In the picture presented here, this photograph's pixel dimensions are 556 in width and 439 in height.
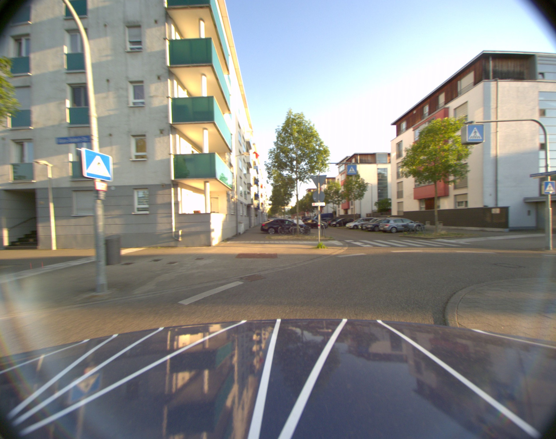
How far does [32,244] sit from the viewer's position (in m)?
11.0

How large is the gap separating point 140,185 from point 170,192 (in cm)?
180

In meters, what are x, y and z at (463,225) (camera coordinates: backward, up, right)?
(-18.25, -0.38, 17.25)

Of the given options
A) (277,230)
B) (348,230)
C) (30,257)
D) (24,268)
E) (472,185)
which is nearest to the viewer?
(24,268)

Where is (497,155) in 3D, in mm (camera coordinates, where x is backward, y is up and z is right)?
(-16283, 5537, 18226)

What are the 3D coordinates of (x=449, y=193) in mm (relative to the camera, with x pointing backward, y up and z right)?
(-19417, 2781, 16970)

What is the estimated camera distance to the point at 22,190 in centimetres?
1040

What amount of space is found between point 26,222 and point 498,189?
110 feet

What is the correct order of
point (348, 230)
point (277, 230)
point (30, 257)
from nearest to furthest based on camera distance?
1. point (30, 257)
2. point (277, 230)
3. point (348, 230)

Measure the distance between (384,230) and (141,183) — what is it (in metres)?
20.1

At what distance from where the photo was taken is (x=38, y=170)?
1036 cm

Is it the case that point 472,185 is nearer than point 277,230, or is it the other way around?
point 277,230

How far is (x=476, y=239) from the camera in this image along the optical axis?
1305cm

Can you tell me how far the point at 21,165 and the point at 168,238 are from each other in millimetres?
8743

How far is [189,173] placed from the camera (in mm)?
9657

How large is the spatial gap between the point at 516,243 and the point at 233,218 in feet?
60.0

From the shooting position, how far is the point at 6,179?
10.4 m

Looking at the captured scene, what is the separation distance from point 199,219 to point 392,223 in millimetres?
17696

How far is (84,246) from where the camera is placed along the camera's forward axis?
1041cm

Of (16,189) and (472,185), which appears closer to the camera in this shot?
(16,189)

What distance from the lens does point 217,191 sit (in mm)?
13656

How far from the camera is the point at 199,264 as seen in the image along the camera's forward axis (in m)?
7.31
